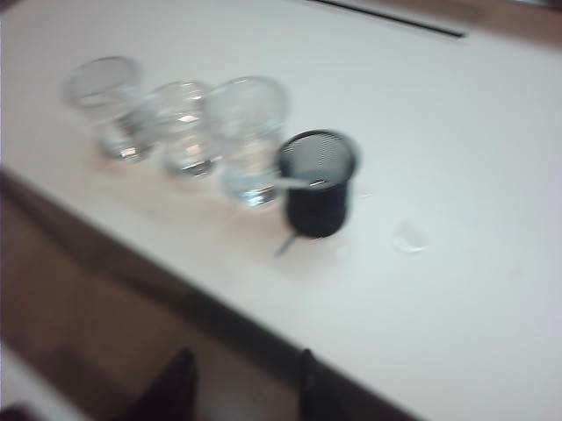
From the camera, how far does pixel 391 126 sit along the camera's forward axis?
589mm

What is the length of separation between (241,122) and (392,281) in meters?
0.244

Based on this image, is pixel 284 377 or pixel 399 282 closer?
pixel 284 377

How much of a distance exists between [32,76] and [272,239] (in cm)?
57.0

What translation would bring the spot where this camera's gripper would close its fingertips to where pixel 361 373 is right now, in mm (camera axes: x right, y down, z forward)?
(85, 129, 310)

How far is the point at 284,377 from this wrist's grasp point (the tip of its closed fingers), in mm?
347

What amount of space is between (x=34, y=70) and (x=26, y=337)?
50.1cm

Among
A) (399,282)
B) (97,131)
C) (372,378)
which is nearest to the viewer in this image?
(372,378)

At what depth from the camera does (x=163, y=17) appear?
0.793m

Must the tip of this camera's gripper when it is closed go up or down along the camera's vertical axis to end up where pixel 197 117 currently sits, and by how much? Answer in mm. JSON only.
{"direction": "up", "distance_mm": 146}

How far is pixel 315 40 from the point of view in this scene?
714 mm

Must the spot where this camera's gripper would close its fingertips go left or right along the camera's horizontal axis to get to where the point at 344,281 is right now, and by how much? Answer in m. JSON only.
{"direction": "right", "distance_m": 0.077}

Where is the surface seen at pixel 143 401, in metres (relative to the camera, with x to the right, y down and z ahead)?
(-0.028, 0.038, 0.079)

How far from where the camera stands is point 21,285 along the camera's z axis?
0.528 m

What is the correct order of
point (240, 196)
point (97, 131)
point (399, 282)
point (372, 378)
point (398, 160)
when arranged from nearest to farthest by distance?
1. point (372, 378)
2. point (399, 282)
3. point (240, 196)
4. point (398, 160)
5. point (97, 131)

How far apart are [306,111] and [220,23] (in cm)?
29.8

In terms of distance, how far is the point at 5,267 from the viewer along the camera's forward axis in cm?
54.4

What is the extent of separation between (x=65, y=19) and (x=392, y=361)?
0.885 m

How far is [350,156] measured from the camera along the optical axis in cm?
43.5

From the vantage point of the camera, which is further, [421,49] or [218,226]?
[421,49]

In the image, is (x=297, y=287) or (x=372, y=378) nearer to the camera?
(x=372, y=378)

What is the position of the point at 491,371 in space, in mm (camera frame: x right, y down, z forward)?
(204, 161, 399)

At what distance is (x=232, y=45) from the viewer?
28.57 inches

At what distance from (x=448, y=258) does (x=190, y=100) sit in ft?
1.183

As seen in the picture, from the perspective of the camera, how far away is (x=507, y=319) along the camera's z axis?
0.425m

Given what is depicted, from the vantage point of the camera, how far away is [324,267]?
1.549 ft

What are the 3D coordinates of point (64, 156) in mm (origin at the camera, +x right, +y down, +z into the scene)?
(-335, -80, 607)
